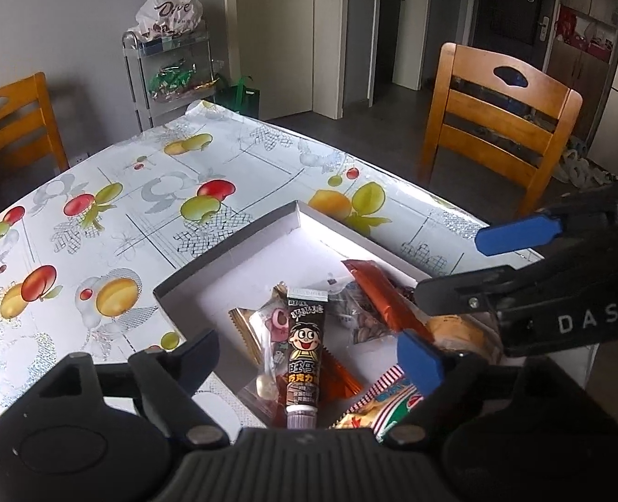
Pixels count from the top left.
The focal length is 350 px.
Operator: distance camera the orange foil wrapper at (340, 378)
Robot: Approximately 10.3 inches.
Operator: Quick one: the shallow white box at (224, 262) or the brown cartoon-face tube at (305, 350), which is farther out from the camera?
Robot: The shallow white box.
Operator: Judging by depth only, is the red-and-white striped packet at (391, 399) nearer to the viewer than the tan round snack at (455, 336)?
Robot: Yes.
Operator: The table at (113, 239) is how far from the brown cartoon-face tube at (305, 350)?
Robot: Approximately 12.1 inches.
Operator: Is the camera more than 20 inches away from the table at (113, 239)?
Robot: No.
